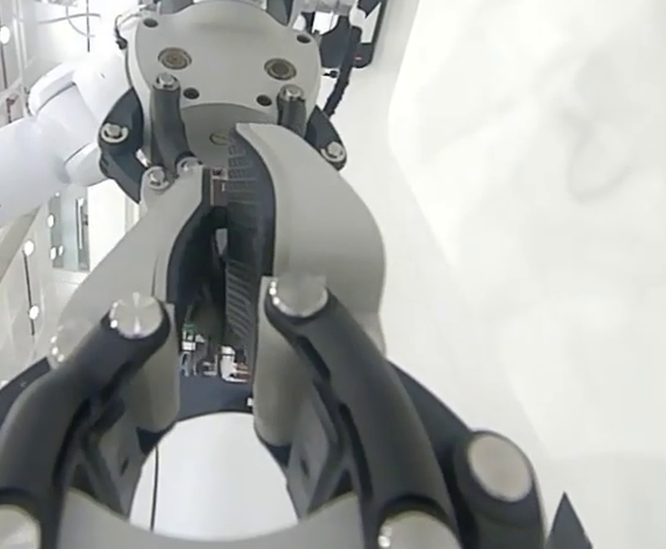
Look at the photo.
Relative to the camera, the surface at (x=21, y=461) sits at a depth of 0.067 metres.
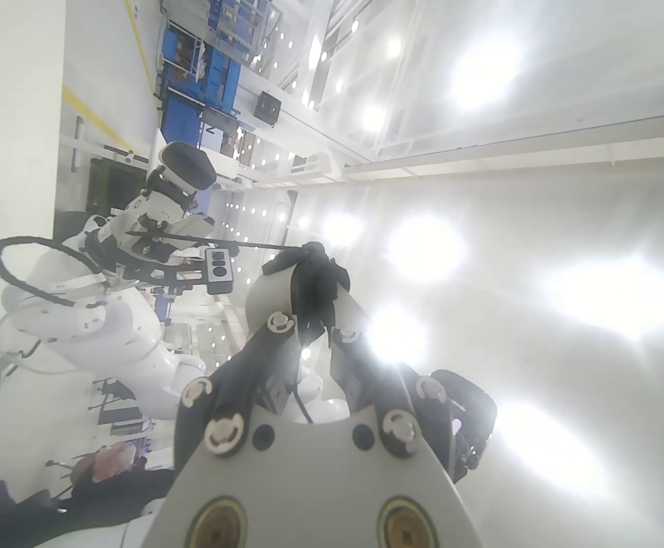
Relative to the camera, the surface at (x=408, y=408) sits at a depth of 0.068 metres.
